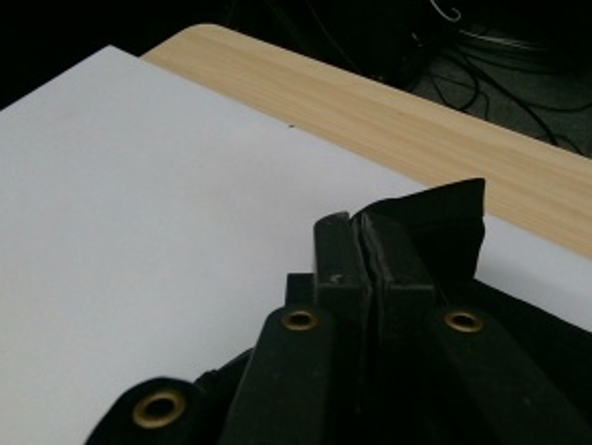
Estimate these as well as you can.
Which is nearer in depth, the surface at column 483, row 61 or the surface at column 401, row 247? The closer one is the surface at column 401, row 247.
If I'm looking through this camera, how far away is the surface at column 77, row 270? About 24.5 centimetres.
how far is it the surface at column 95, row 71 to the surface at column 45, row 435 28.3 centimetres or so.
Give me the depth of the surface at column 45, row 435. Close to 19.2 centimetres.
